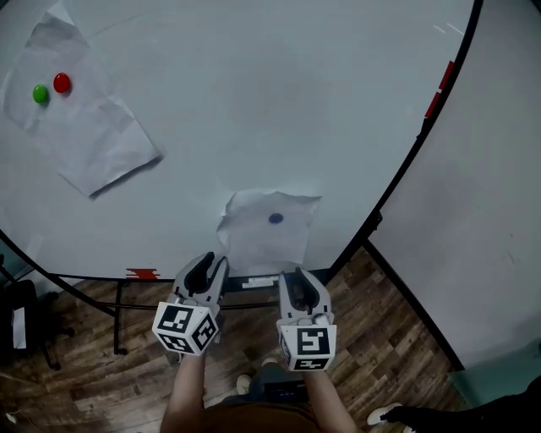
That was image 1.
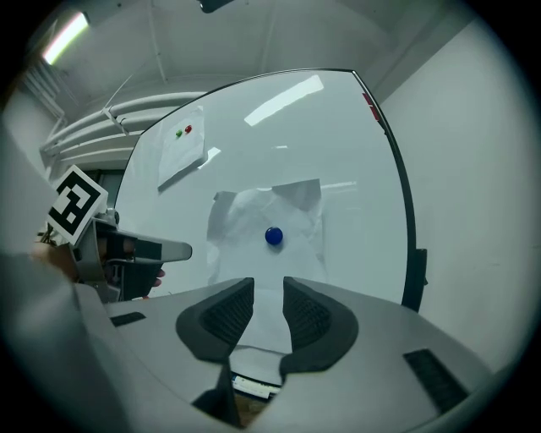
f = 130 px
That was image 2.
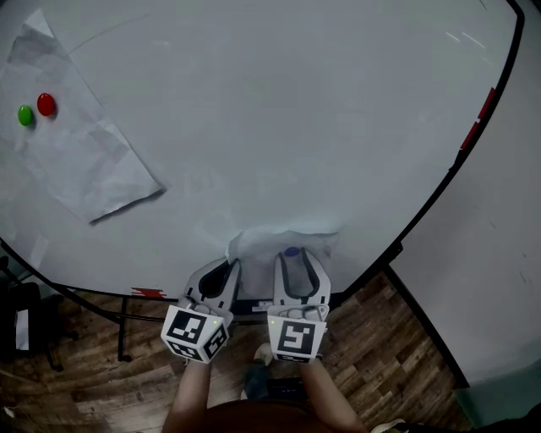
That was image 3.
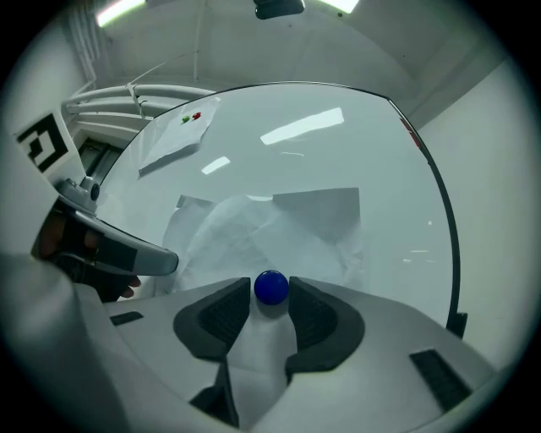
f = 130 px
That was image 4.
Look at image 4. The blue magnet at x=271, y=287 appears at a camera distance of 0.100 m.
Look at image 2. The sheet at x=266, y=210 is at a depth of 0.223 m.
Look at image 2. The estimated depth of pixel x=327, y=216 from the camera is 0.199 m.
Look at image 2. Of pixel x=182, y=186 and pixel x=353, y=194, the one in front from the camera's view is pixel x=353, y=194.
